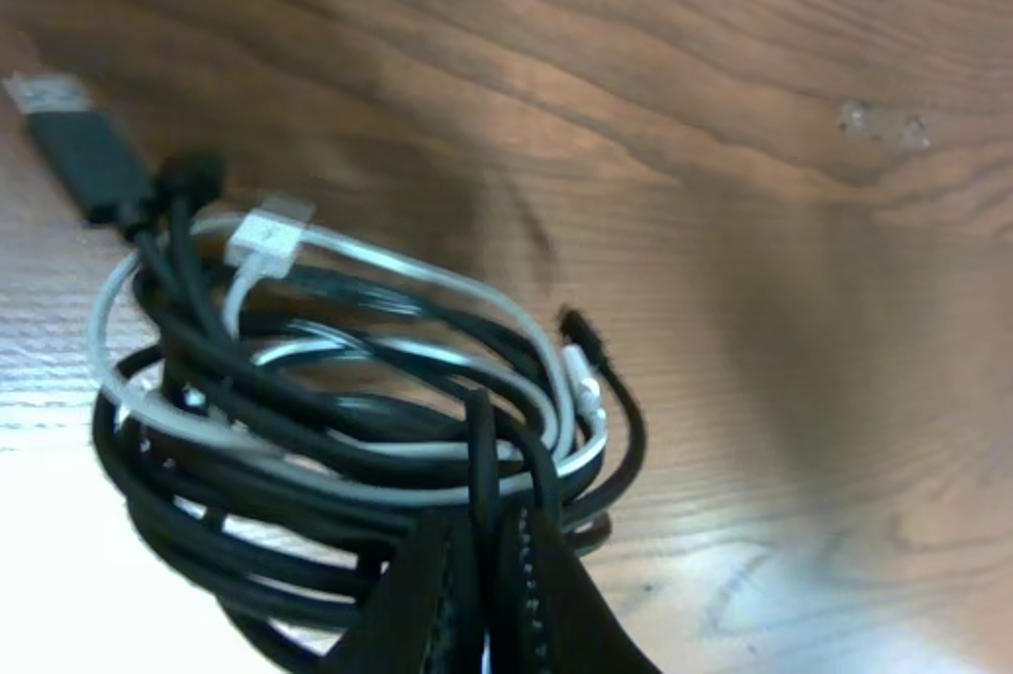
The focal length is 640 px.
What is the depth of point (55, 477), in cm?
16.1
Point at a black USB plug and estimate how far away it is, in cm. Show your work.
Location: (85, 147)
Opposite edges: (53, 167), (114, 127)
Apparent size = sqrt((114 - 53)**2 + (167 - 127)**2) = 73 px
Physical size ~ 1.5 cm
Depth = focal length * physical size / apparent size = 640 * 1.5 / 73 = 13.2 cm
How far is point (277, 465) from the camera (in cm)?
11.3
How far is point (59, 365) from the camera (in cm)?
15.7
